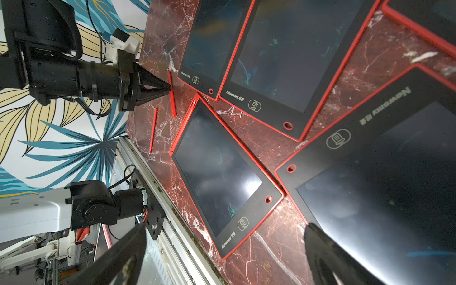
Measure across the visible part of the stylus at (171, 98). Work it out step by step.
True size ≈ 11.7 cm
Endpoints: (168, 69), (174, 117)
Apparent size = sqrt((174 - 168)^2 + (117 - 69)^2) = 48 px
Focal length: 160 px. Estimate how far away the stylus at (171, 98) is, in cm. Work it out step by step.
Depth = focal length * true size / apparent size = 160 * 11.7 / 48 = 39.0 cm
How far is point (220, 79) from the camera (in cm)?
26.0
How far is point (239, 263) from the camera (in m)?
0.223
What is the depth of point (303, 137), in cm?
17.3
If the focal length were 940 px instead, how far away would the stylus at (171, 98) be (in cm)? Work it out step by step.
Depth = focal length * true size / apparent size = 940 * 11.7 / 48 = 229.1 cm
